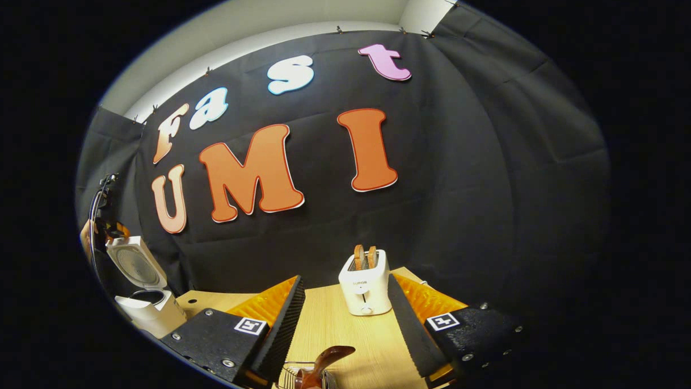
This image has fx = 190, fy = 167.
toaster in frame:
1
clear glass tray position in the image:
not in the image
